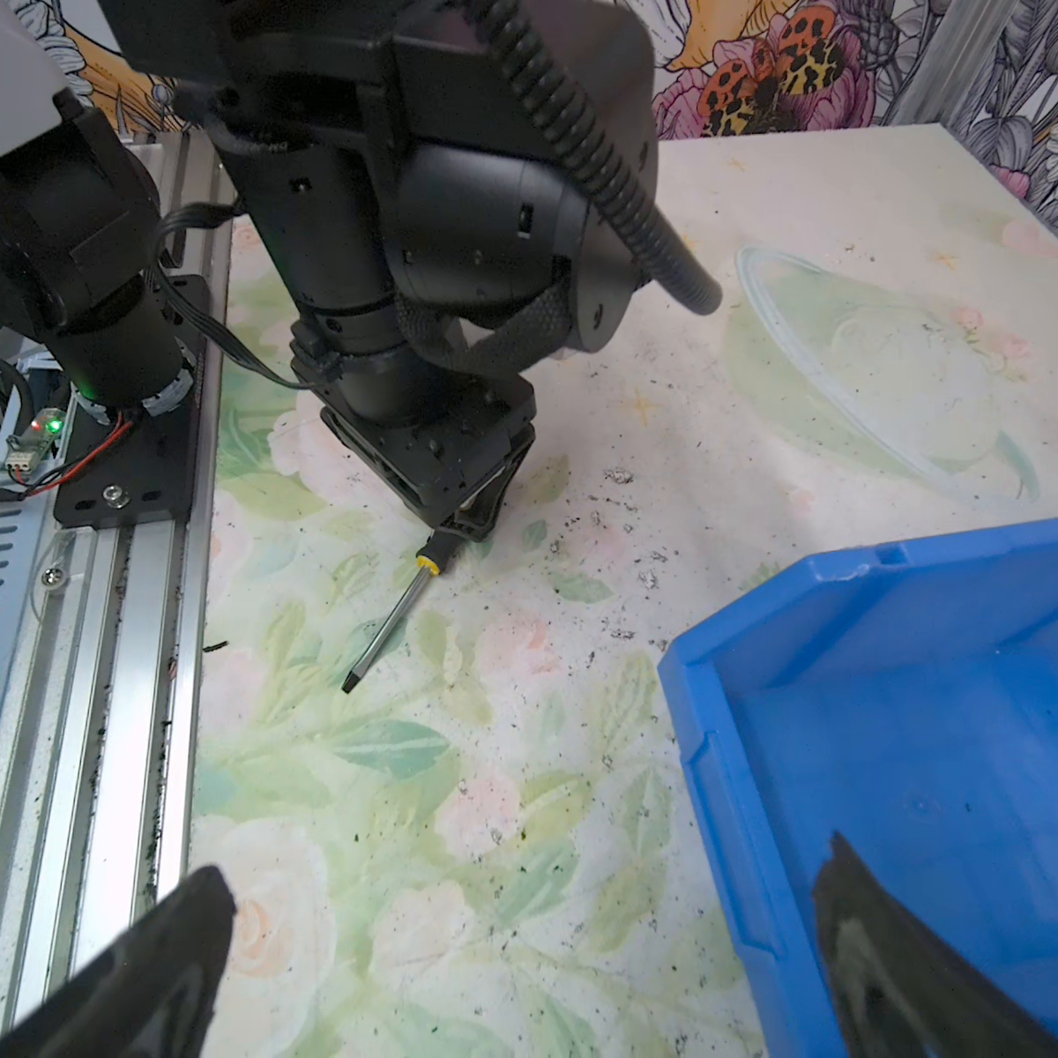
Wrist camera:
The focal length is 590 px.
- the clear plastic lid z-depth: 43 centimeters
